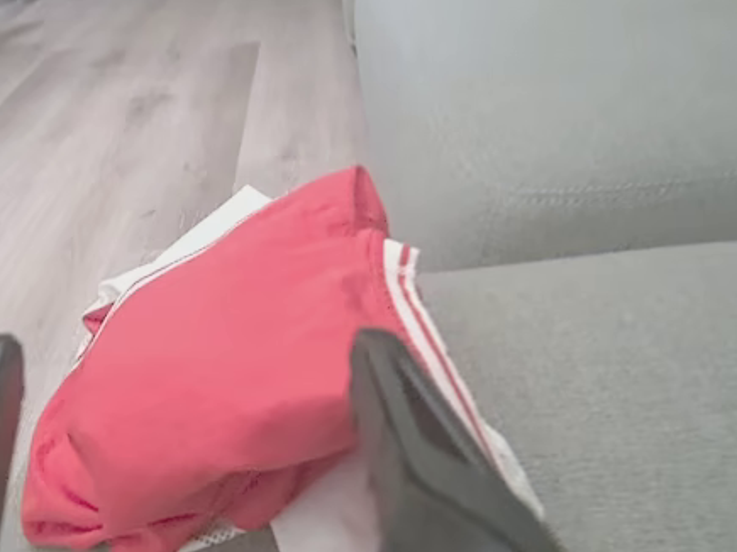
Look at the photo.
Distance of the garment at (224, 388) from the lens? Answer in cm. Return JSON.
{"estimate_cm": 25.3}
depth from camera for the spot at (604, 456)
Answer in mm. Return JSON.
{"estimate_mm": 334}
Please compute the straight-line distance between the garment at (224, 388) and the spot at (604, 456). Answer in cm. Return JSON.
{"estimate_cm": 15.7}
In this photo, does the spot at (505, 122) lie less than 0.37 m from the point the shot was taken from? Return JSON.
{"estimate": false}
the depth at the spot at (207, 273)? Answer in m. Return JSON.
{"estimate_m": 0.345}
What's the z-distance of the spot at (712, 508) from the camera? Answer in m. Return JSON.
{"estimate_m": 0.307}
